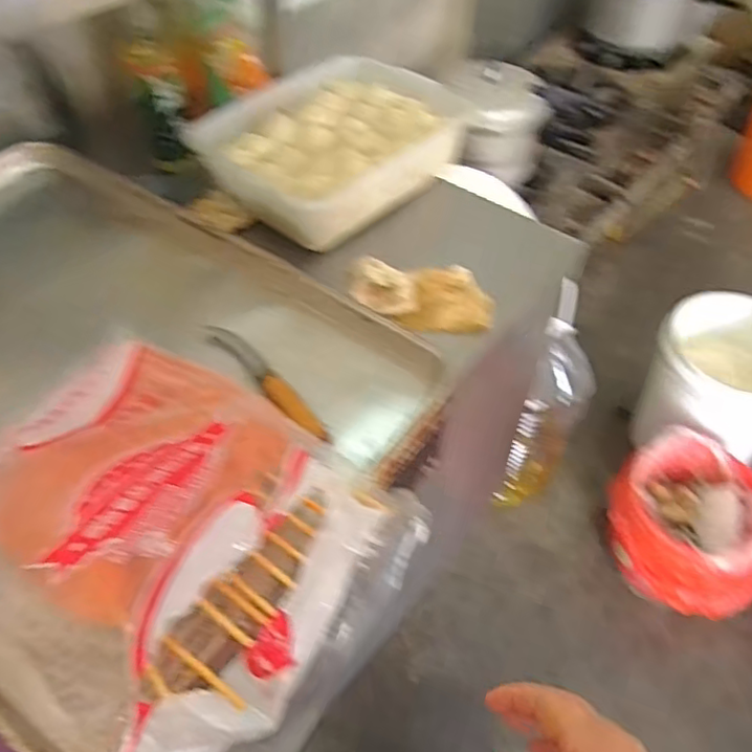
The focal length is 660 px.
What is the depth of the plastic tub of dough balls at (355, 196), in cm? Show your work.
Endpoints: (237, 200), (430, 79)
Real size ≈ 32.7 cm
Size in pixels = sqrt((430 - 237)^2 + (200 - 79)^2) = 228 px
Depth = focal length * real size / size in pixels = 660 * 32.7 / 228 = 94.7 cm
